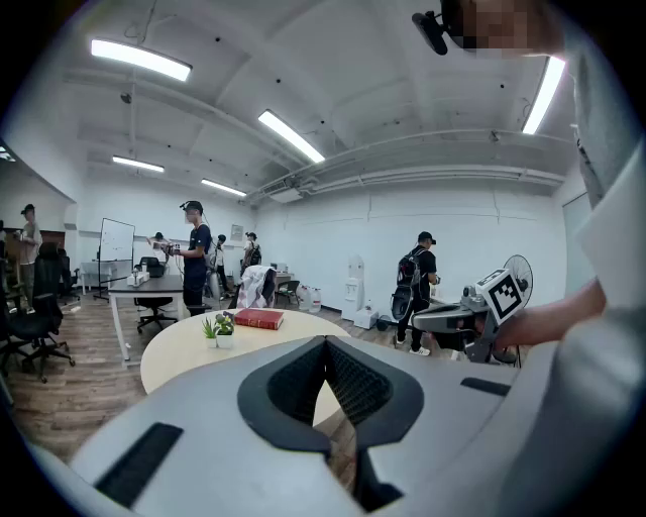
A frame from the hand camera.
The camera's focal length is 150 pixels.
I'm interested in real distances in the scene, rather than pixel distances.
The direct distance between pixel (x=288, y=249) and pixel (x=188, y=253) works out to 3.0 meters.
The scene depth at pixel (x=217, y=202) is 4.3 meters.
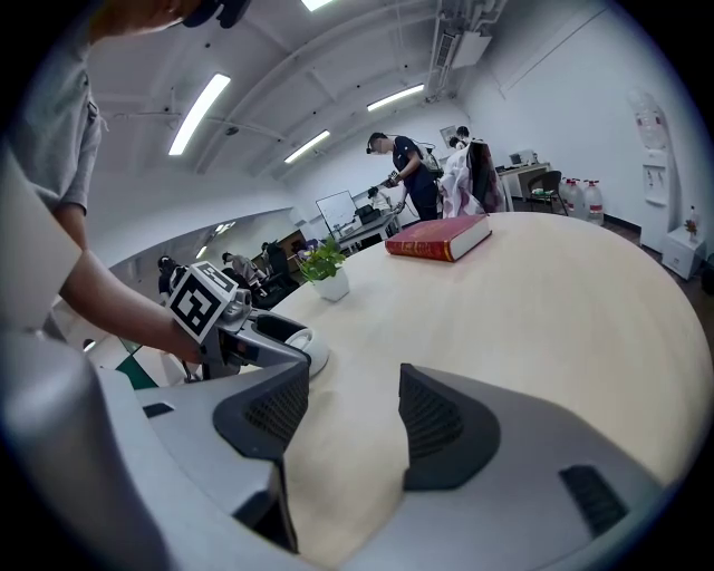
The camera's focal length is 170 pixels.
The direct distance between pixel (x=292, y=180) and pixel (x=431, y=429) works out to 6.2 meters.
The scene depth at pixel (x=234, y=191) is 3.2 meters.
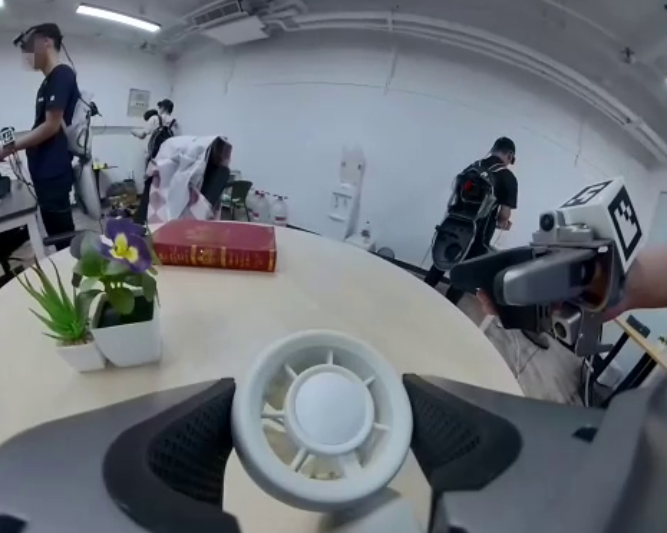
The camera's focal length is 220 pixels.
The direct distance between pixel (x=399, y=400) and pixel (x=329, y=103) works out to 3.2 meters.
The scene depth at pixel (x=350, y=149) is 2.4 meters.
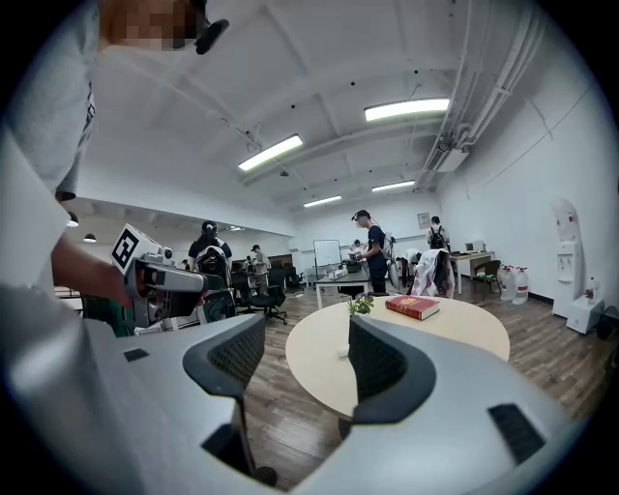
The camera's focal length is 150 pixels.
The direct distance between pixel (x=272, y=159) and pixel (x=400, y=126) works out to 2.9 meters.
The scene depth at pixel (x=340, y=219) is 5.5 meters.
